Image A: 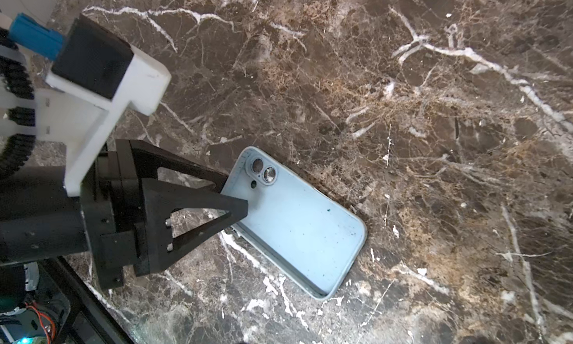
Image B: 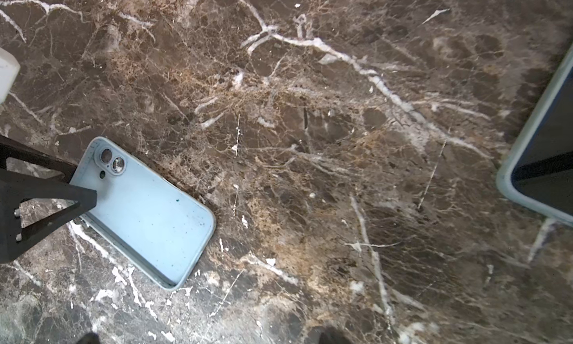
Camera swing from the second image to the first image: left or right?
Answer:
Left
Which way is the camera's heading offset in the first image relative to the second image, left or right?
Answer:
Left
